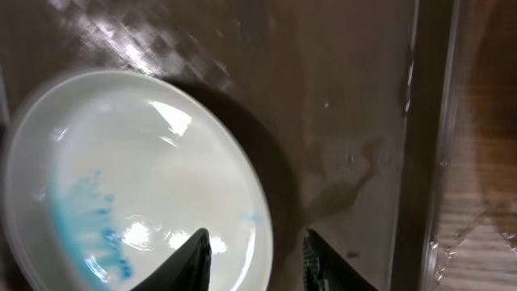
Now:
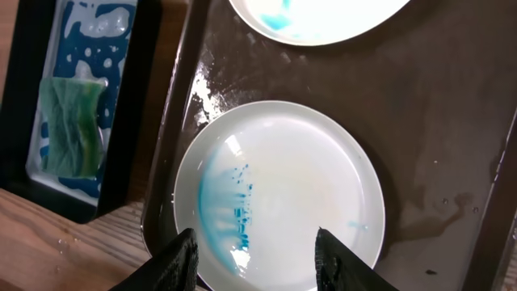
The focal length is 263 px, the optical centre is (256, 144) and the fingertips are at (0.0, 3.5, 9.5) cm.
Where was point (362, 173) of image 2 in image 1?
[233, 147]
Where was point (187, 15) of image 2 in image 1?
out of view
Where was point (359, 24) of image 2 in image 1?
out of view
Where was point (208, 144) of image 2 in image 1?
[41, 150]
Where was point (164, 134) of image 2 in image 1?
out of view
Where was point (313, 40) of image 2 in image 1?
out of view
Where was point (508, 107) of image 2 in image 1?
out of view
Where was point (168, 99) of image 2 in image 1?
out of view
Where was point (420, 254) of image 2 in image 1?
[336, 234]
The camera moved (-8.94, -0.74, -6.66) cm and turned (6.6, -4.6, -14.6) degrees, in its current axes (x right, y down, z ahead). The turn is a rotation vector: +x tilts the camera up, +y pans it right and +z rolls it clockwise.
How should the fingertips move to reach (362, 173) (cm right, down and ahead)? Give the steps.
Same point in image 1: (233, 147)
Lens distortion: small
Without the rotation = (233, 147) rotated by (-6.6, 4.6, 14.6) degrees = (250, 174)
Parallax in x = 250 − 362 = -112 px
Pixels from centre = 250 − 256 = -6 px
Depth = (focal length × move right − pixels from centre × move ahead) / parallax = (263 × (-8.94) − (-6) × (-6.66)) / (-112) = (-2351.22 − 39.96) / (-112) = -2391.18 / (-112) = 21.3 cm
Right of the camera = (x − centre x) × depth / focal length = (362 − 256) × 21.3 / 263 = 8.6 cm
Down from the camera = (y − centre y) × depth / focal length = (173 − 144) × 21.3 / 263 = 2.3 cm
Offset = (right, down, depth) − fingertips = (8.6, 2.3, 21.3) − (0.0, 3.5, 9.5) = (8.6, -1.2, 11.8) cm
Would closing now pinch that exact spot? no
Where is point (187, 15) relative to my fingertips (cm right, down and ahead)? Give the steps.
Same point in image 1: out of view, so can't triangulate
Depth ≈ 27.1 cm
Right of the camera = (x − centre x) × depth / focal length = (187 − 256) × 27.1 / 263 = -7.1 cm
Down from the camera = (y − centre y) × depth / focal length = (15 − 144) × 27.1 / 263 = -13.3 cm
Offset = (right, down, depth) − fingertips = (-7.1, -13.3, 27.1) − (0.0, 3.5, 9.5) = (-7.1, -16.8, 17.6) cm
Would closing now pinch that exact spot? no
